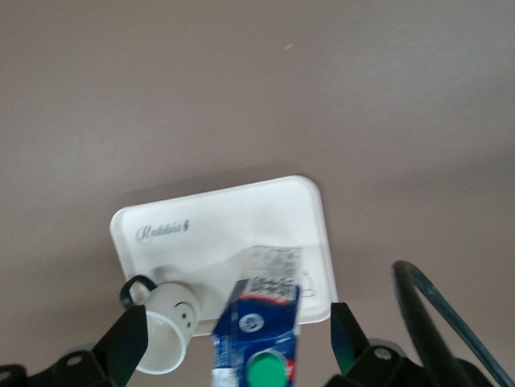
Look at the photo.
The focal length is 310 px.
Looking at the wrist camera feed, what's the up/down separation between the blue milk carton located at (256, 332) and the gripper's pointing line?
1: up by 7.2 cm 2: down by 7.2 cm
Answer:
2
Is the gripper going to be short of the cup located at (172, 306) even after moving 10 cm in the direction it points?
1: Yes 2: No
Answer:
1
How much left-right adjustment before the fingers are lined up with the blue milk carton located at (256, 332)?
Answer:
right by 0.9 cm
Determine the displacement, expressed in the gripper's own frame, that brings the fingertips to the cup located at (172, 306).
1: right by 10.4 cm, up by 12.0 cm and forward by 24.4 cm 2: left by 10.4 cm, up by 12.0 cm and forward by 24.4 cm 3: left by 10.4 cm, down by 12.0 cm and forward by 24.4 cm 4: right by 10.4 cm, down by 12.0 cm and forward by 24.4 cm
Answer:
3
